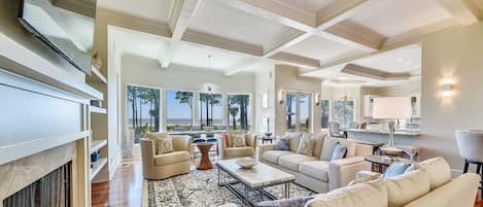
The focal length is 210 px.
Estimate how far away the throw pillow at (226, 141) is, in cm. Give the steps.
Edge pixels: (224, 132), (227, 147)
Real span ≈ 38.9 cm
Apparent span = √((227 - 224)² + (147 - 132)²) = 15 px
Distance from the camera = focal length × real span / apparent span = 210 × 38.9 / 15 = 544.6 cm
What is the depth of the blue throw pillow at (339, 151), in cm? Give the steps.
Edge pixels: (338, 141), (331, 160)
Real span ≈ 32.1 cm
Apparent span = √((338 - 331)² + (160 - 141)²) = 20 px
Distance from the camera = focal length × real span / apparent span = 210 × 32.1 / 20 = 337.1 cm
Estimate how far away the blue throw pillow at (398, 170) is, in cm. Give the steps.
Edge pixels: (383, 173), (410, 165)
Real span ≈ 25.3 cm
Apparent span = √((410 - 383)² + (173 - 165)²) = 28 px
Distance from the camera = focal length × real span / apparent span = 210 × 25.3 / 28 = 189.8 cm
